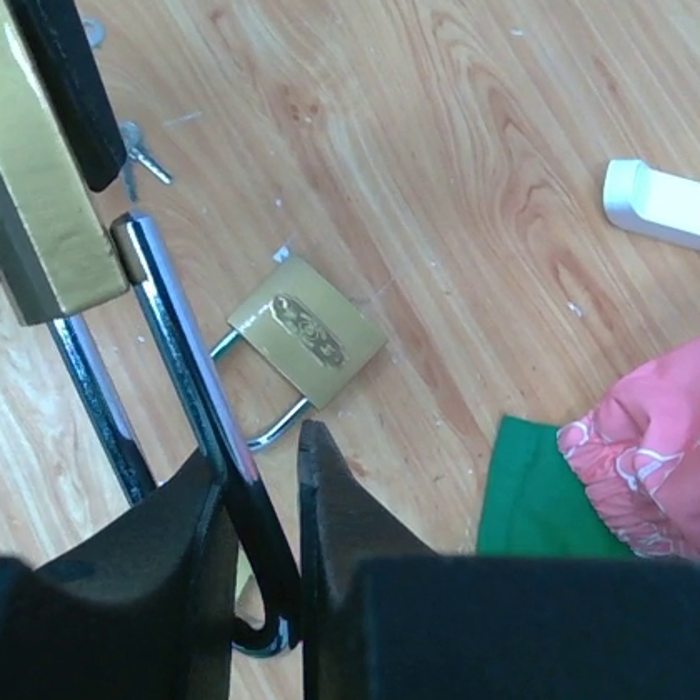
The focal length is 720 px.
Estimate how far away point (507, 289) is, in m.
0.385
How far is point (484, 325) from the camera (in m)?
0.381
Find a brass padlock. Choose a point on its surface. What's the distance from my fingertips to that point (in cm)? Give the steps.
Where the fingertips would meet: pixel (272, 437), depth ≈ 14.9 cm
Brass padlock: pixel (305, 329), depth ≈ 35.9 cm
Forward = object depth - fingertip depth = 35.9 - 14.9 = 21.0 cm
Right of the fingertips ≈ 0.8 cm
Down from the fingertips ≈ -2.6 cm
Distance = √(forward² + right² + down²) = √(21.0² + 0.8² + (-2.6)²) = 21.2 cm
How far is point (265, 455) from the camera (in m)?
0.361
